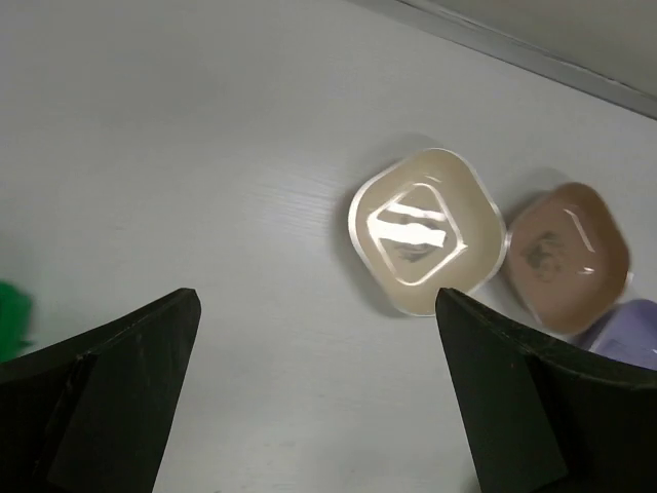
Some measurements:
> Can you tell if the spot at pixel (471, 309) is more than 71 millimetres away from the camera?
yes
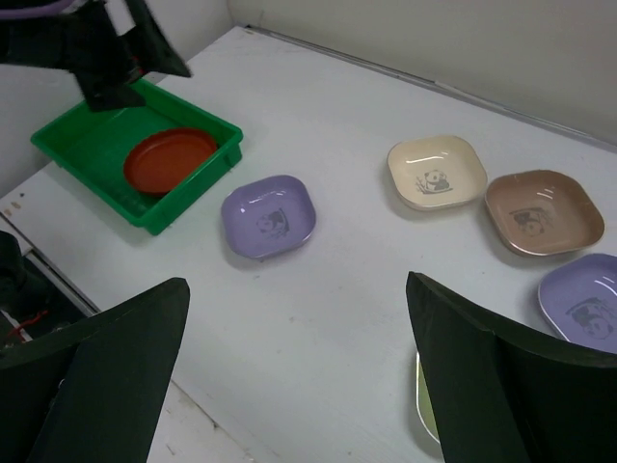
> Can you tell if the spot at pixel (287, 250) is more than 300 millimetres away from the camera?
yes
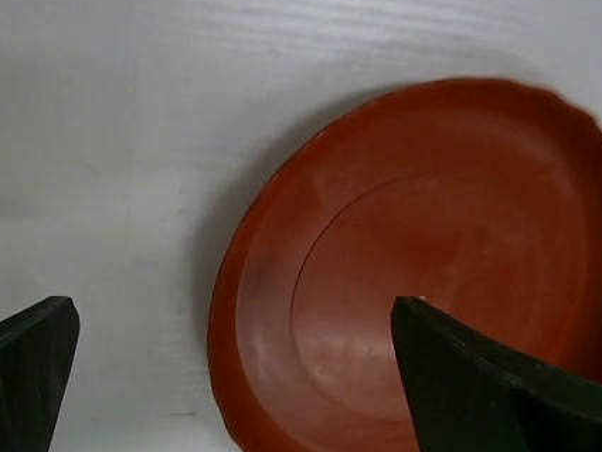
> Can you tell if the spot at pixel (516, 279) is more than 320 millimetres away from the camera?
no
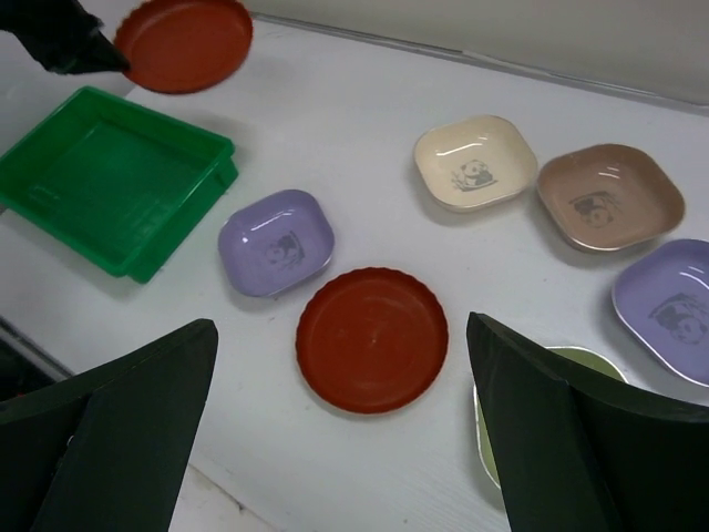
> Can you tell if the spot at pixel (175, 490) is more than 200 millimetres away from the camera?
no
